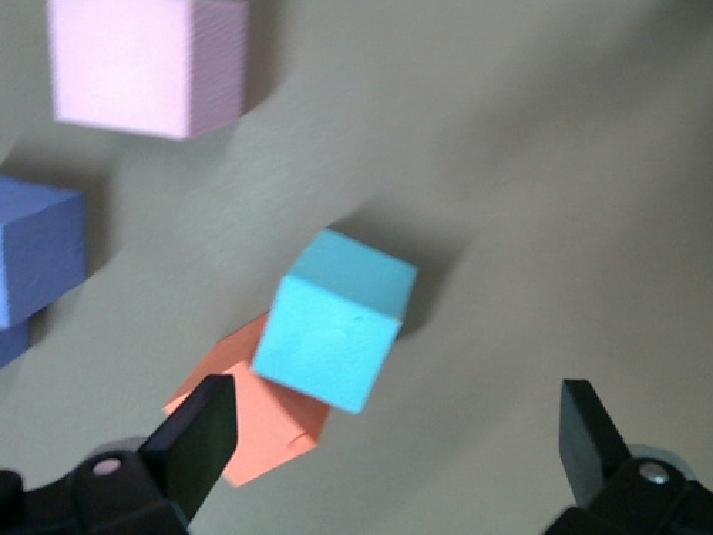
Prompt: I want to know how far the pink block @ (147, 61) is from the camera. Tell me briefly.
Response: The depth of the pink block @ (147, 61) is 23.6 centimeters.

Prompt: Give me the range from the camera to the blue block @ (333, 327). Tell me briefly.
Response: From the lens, the blue block @ (333, 327) is about 26.4 centimeters away.

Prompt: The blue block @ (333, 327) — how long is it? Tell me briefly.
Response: The estimate for the length of the blue block @ (333, 327) is 8.3 centimeters.

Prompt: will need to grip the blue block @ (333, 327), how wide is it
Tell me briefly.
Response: In reality, the blue block @ (333, 327) is 6.0 centimeters wide.

